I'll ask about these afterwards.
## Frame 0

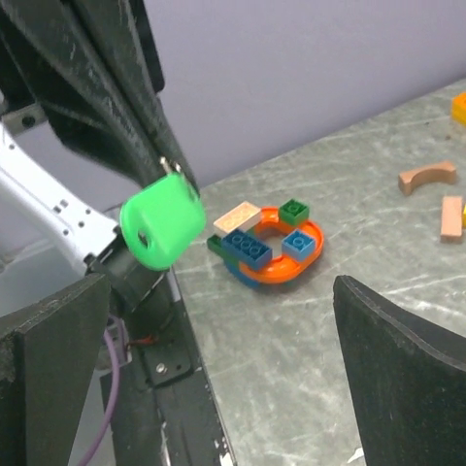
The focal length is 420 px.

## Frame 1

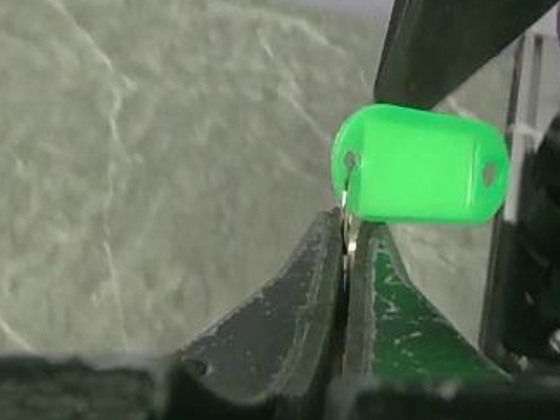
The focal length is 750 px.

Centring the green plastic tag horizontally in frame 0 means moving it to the right.
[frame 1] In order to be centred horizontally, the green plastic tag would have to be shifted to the left.
